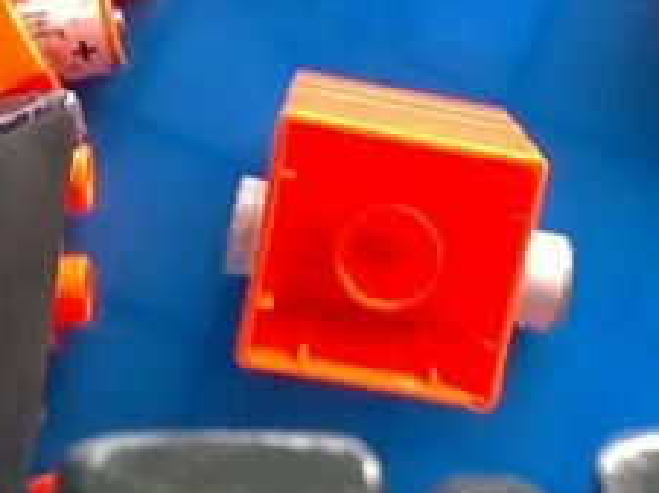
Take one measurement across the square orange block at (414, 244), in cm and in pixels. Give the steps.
Real size ~ 3.0 cm
Edges: (262, 216), (520, 265)
Apparent size = sqrt((520 - 262)**2 + (265 - 216)**2) = 263 px
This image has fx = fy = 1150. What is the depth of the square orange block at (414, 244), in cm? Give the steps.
Depth = focal length * real size / apparent size = 1150 * 3.0 / 263 = 13.1 cm
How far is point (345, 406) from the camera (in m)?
0.156
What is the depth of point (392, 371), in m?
0.134
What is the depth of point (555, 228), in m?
0.166
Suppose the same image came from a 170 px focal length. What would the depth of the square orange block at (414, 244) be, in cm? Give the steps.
Depth = focal length * real size / apparent size = 170 * 3.0 / 263 = 1.9 cm
